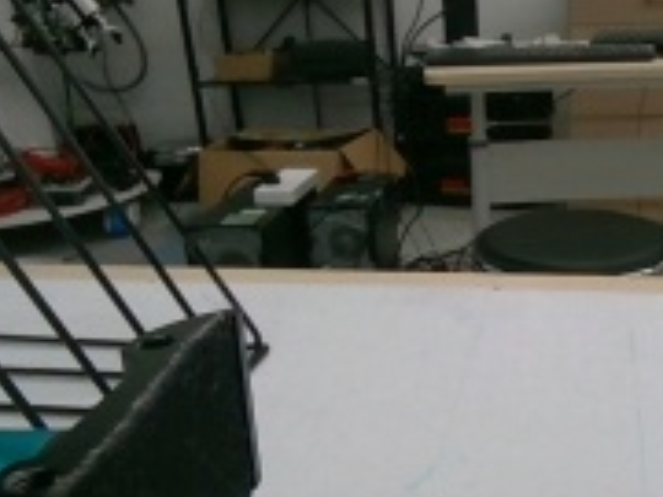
Camera-to-surface at (241,296) range in cm? No need to be exact. Format: JSON
Answer: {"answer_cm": 45}
How far from the camera would you say the surface at (127,182) is in cm? No need to be exact. Format: JSON
Answer: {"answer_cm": 309}
Is the surface at (565,358) more remote from the camera than the surface at (436,487)? Format: JSON
Answer: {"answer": true}
Judge whether the surface at (513,454) lies more than 20 cm away from the camera. Format: JSON
Answer: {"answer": true}
Find the depth of the surface at (174,288). (Unit: cm) No need to be exact. Format: JSON
Answer: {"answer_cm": 34}
What distance separates the surface at (145,163) from the camera in cm? No need to be exact. Format: JSON
Answer: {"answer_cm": 336}
